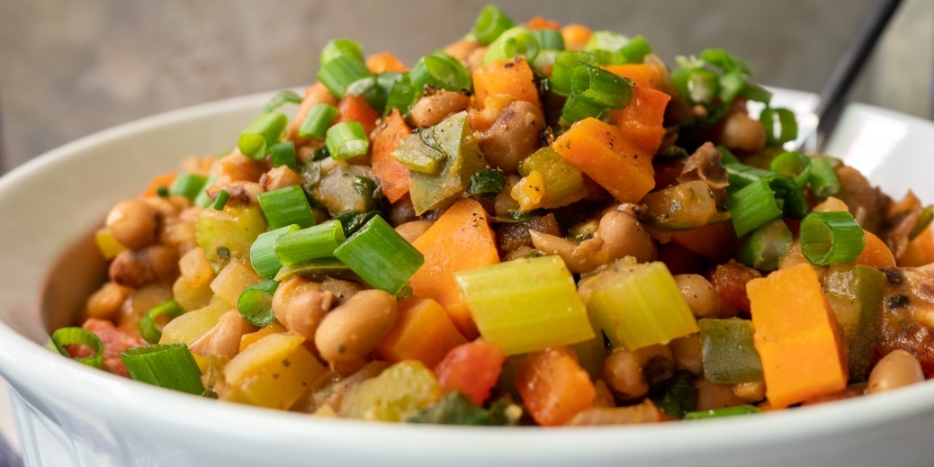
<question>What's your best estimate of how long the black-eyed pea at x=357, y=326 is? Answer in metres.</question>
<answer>0.011</answer>
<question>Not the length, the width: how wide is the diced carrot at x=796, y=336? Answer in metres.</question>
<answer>0.010</answer>
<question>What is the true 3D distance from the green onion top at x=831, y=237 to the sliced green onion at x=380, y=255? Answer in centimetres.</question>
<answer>5.8</answer>
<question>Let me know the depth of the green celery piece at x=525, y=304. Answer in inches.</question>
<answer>5.0</answer>
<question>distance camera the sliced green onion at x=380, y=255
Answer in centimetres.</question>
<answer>13.9</answer>
